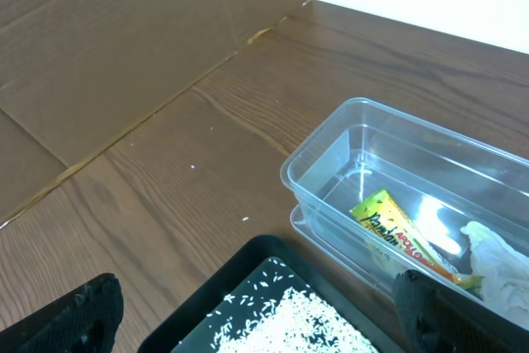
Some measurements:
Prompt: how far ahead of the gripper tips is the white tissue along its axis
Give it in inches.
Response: 5.1

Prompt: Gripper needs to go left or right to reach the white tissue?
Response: right

